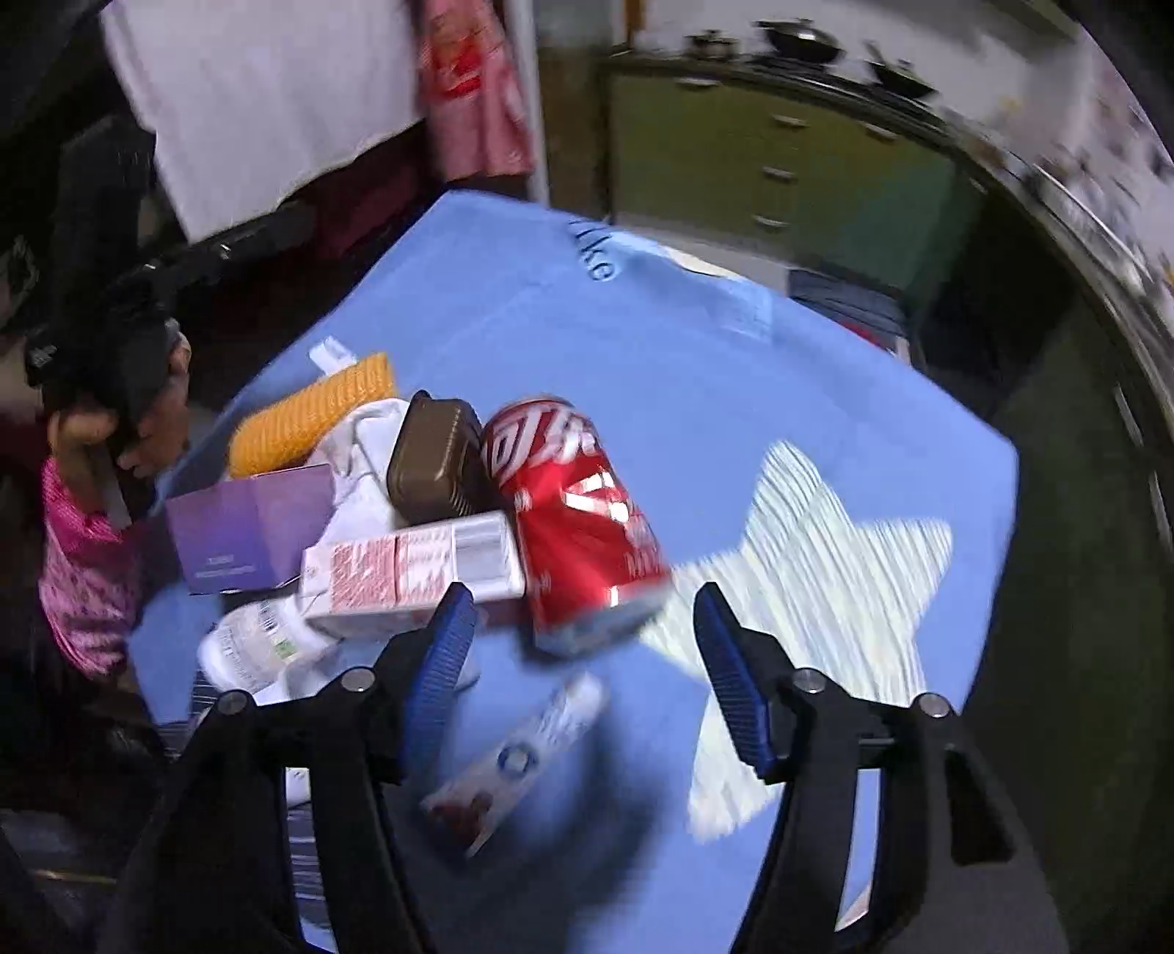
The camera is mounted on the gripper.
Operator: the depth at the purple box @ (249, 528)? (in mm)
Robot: Estimated at 161 millimetres.
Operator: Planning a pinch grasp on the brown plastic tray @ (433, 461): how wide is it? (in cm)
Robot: 4.4 centimetres
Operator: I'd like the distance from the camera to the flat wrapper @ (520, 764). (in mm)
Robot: Looks like 161 millimetres.
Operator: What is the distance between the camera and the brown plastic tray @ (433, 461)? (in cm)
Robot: Somewhere near 19.1 centimetres.
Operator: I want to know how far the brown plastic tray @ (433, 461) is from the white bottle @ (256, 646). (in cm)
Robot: ~13.2 centimetres
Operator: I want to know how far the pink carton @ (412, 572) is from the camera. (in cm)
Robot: About 17.8 centimetres.
